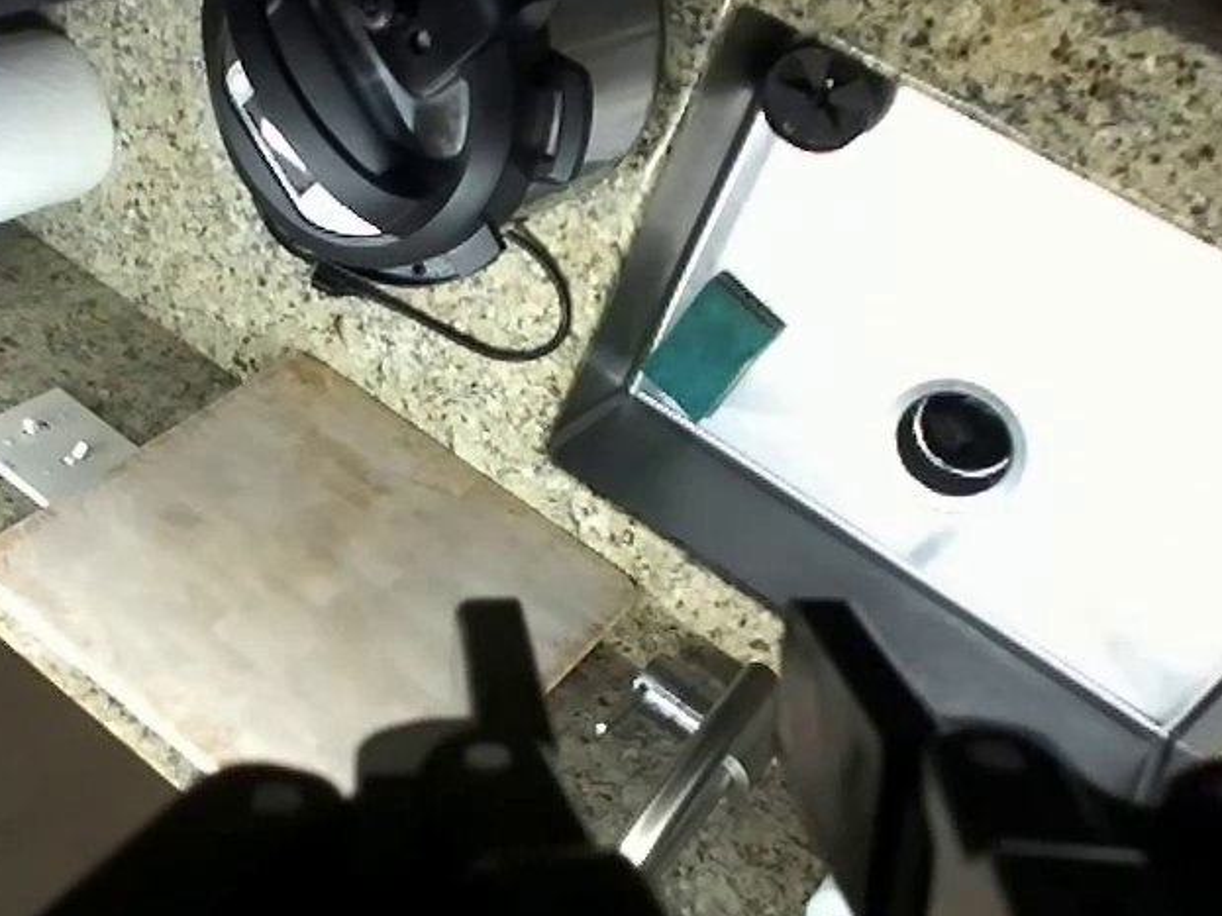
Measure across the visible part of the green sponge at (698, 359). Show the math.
Real span ≈ 10.9 cm
Endpoints: (667, 397), (752, 296)
Span in the image = √((752 - 667)² + (397 - 296)²) = 132 px
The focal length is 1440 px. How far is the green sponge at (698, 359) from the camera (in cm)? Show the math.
Distance = focal length · real span / span in the image = 1440 · 10.9 / 132 = 118.9 cm
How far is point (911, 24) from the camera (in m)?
0.839
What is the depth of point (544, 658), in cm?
109.8
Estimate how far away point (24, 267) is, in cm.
138.1
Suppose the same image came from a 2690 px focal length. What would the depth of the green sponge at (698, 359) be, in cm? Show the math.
Distance = focal length · real span / span in the image = 2690 · 10.9 / 132 = 222.1 cm
